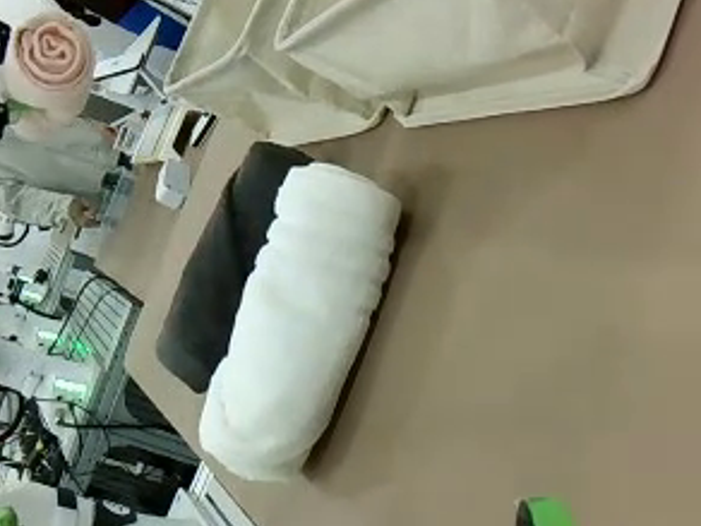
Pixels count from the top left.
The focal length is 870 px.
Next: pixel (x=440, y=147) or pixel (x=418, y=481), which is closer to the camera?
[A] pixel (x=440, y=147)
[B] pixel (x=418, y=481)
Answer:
B
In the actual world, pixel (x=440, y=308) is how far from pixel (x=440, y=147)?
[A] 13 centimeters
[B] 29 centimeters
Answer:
A
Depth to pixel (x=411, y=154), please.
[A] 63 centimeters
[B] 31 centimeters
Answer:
A
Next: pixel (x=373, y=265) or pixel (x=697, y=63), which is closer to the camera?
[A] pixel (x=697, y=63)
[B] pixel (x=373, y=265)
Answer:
A
